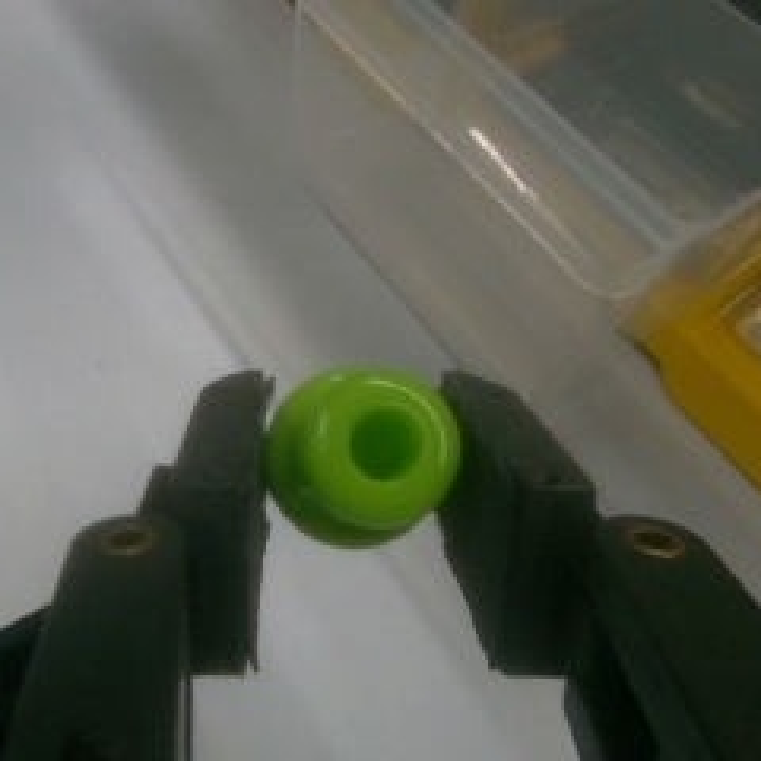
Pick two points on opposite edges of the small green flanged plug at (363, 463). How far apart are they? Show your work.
Real span ≈ 2.2 cm
Opposite edges: (363, 369), (363, 546)
Apparent span = 546 - 369 = 177 px
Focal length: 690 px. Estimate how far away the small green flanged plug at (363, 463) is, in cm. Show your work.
Depth = focal length * real span / apparent span = 690 * 2.2 / 177 = 8.6 cm
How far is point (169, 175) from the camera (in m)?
0.245
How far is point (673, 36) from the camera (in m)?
0.174
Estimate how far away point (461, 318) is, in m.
0.219
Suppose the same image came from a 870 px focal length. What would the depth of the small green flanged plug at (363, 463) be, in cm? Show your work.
Depth = focal length * real span / apparent span = 870 * 2.2 / 177 = 10.8 cm
